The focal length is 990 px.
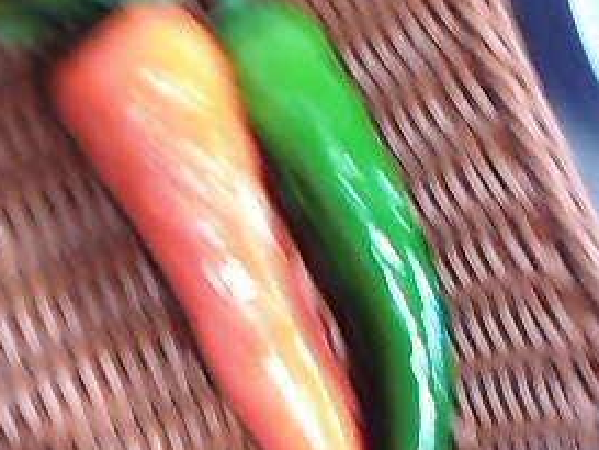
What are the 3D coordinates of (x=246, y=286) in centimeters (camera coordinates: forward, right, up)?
(23.4, -1.2, -1.4)

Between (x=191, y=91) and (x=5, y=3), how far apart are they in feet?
0.155

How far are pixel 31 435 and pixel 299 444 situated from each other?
0.064 meters

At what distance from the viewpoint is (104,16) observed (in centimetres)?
23.2

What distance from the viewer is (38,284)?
0.801ft

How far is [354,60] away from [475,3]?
3.7 cm

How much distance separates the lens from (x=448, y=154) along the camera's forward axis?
0.849 feet

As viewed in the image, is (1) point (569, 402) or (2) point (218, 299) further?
(1) point (569, 402)

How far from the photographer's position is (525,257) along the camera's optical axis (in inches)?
10.05

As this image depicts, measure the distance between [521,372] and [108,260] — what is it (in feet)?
0.368

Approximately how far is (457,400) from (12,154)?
136 millimetres

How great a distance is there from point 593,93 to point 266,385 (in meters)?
0.173

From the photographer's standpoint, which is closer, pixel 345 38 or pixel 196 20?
pixel 196 20

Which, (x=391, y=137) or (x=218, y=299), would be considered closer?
(x=218, y=299)

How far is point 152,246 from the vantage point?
23.5 cm

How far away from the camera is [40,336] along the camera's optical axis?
0.797 ft

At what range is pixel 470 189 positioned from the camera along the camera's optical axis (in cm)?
25.8

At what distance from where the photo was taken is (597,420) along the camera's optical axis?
256mm

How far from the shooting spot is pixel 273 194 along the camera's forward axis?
0.255 m

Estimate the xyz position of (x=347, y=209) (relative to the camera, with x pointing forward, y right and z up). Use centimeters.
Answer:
(24.7, 1.2, 0.4)

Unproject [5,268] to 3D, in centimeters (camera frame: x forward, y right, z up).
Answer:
(24.1, -7.0, -1.1)
